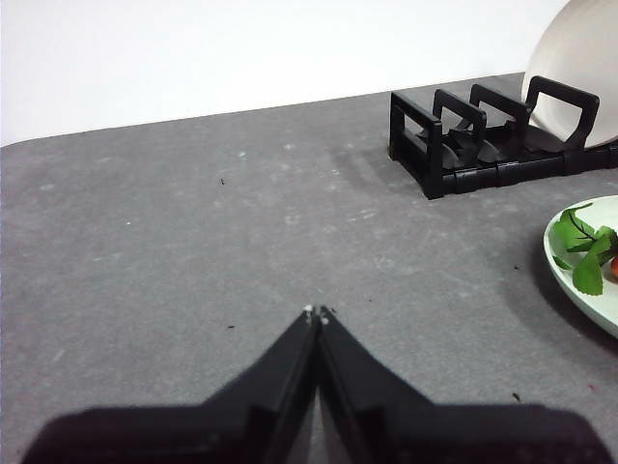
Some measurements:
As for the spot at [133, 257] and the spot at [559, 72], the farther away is the spot at [559, 72].
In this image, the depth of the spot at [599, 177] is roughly 17.7 inches.
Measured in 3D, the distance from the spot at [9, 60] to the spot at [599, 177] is 30.0 inches.
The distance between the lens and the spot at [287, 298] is 12.7 inches.
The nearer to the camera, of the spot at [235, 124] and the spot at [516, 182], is the spot at [516, 182].
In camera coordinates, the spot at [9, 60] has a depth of 24.2 inches.
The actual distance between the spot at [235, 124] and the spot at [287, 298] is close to 16.5 inches.
